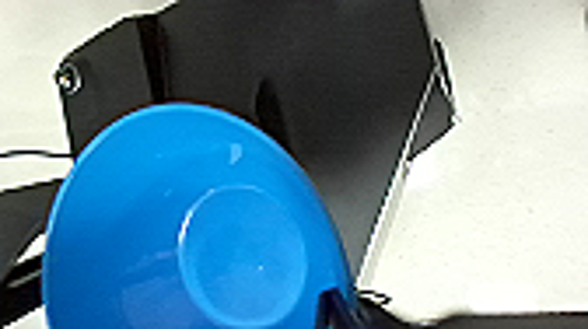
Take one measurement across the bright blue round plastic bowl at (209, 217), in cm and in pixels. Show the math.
Real span ≈ 13.8 cm
Opposite edges: (50, 217), (327, 217)
Span in pixels = 327 - 50 = 277 px
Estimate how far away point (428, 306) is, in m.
0.71
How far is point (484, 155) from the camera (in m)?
0.63
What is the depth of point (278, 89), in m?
0.44
